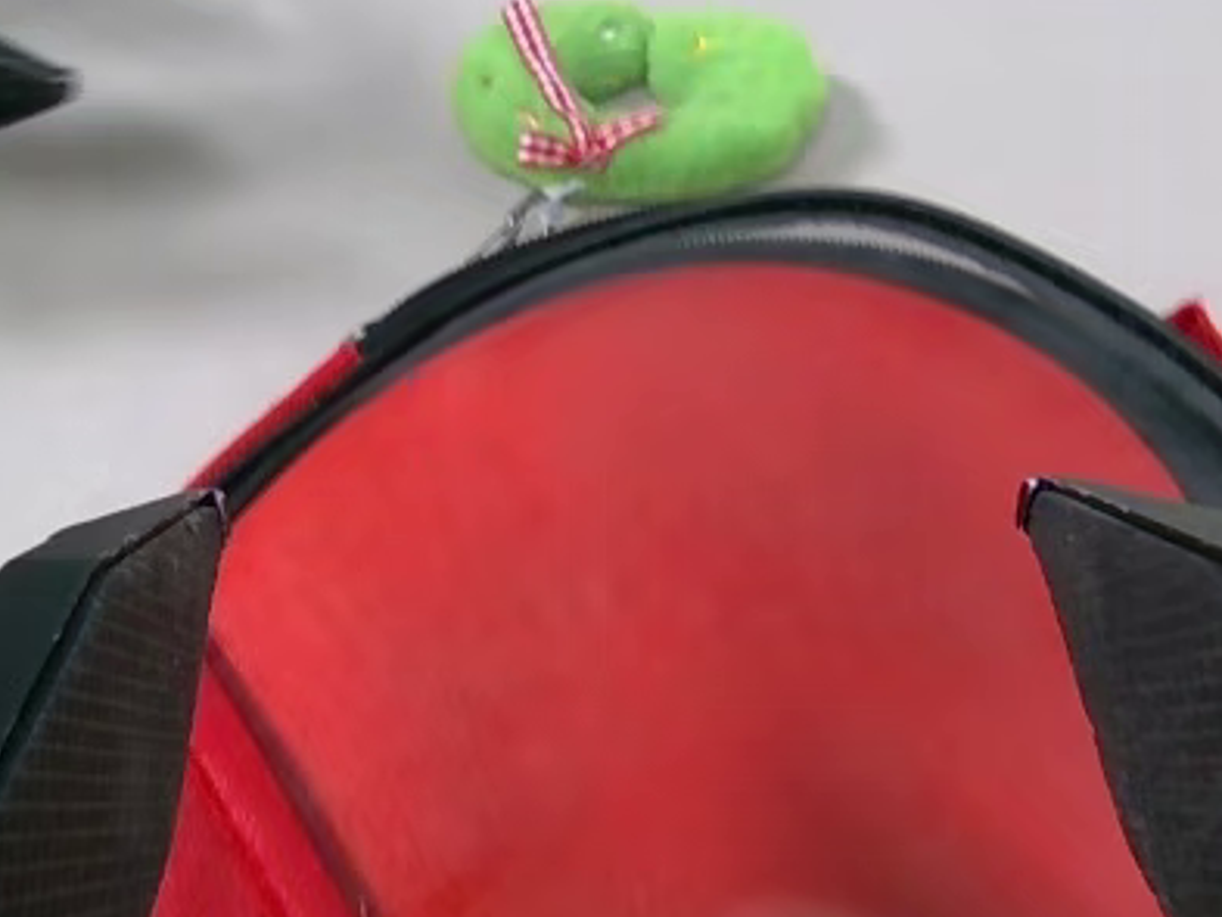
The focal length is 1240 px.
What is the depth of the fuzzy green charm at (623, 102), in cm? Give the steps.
Physical span ~ 7.8 cm
Edge pixels: (455, 86), (820, 121)
Apparent span = sqrt((820 - 455)**2 + (121 - 86)**2) = 367 px
Distance = focal length * physical span / apparent span = 1240 * 7.8 / 367 = 26.4 cm
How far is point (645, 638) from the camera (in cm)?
18.5
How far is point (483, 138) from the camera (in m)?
0.264
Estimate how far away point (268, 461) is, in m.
0.211
